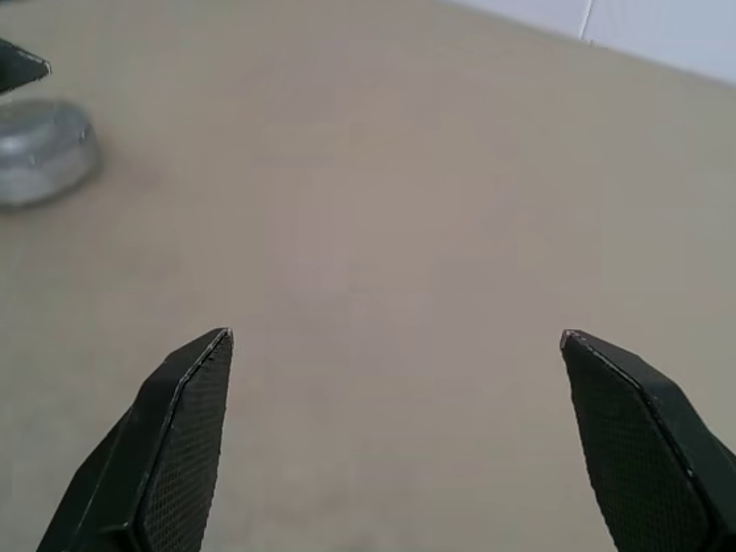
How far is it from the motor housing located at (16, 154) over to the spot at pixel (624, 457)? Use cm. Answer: 35 cm
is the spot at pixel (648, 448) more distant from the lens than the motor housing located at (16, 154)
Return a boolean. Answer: false
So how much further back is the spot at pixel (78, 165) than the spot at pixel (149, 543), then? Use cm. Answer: 27 cm
